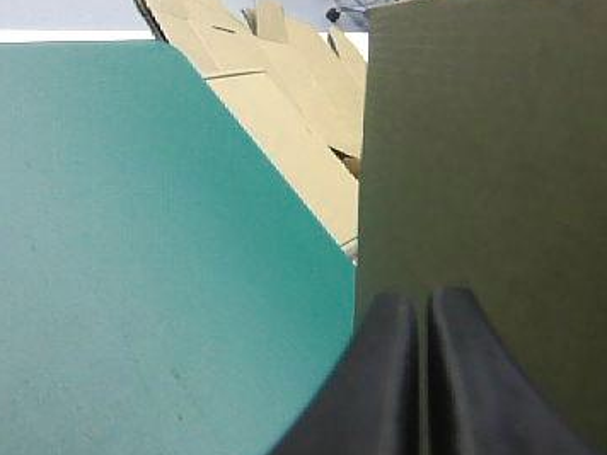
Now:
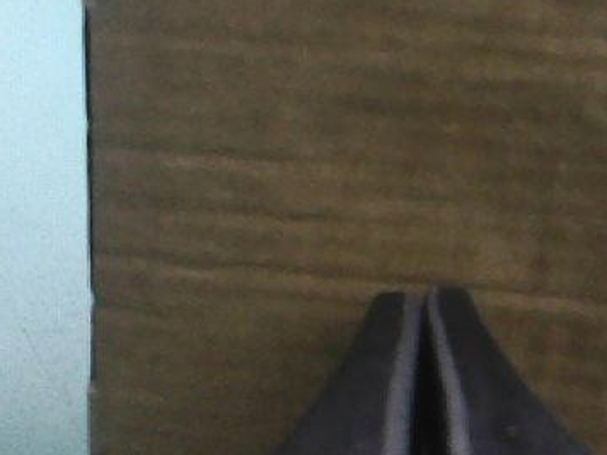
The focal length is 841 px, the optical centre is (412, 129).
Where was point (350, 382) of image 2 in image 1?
on the gripper
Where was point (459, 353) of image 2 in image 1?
on the gripper
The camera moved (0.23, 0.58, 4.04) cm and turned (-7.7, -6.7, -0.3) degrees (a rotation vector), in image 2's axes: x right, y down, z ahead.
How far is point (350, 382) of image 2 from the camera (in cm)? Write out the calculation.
In image 1: it moves with the camera, so can't triangulate
Depth ≈ 9.0 cm
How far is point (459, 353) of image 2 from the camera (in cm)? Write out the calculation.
In image 1: it moves with the camera, so can't triangulate
Depth ≈ 9.5 cm
